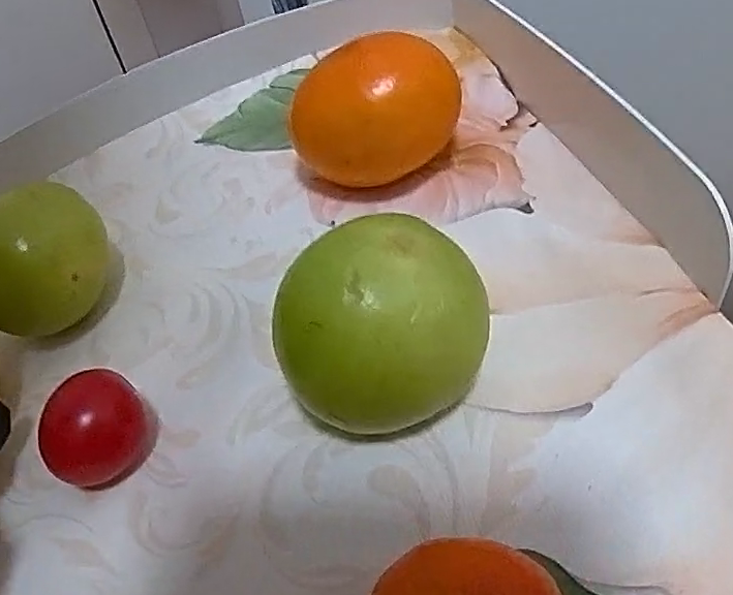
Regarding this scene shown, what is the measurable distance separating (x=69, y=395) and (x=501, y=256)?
0.130 metres

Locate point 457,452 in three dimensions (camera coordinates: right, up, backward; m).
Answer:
(0.022, -0.038, -0.150)

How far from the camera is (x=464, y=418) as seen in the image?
0.156 m

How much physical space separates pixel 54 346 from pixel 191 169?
3.64 inches

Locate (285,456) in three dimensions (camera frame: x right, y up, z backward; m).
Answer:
(-0.021, -0.040, -0.159)

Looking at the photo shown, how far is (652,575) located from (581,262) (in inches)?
3.69

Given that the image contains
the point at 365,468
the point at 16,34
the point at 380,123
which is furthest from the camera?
the point at 16,34

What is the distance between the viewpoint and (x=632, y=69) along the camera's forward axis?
439mm

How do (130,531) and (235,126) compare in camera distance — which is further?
(235,126)

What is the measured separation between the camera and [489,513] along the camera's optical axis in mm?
138

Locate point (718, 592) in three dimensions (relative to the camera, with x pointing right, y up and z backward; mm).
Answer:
(78, -63, -114)

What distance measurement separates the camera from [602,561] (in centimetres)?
12.5

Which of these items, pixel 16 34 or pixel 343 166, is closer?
pixel 343 166

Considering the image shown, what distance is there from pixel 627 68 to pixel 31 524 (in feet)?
1.545

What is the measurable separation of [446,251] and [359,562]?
0.074 metres

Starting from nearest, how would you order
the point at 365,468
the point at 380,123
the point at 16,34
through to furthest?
the point at 365,468 → the point at 380,123 → the point at 16,34

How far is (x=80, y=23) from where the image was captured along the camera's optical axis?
3.129ft

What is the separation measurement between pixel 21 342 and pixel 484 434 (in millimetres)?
172

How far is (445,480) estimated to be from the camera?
0.146 m

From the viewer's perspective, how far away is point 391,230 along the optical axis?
14.2 centimetres

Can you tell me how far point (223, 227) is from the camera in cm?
22.7

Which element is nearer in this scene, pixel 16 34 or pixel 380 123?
pixel 380 123

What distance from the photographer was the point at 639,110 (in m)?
0.475
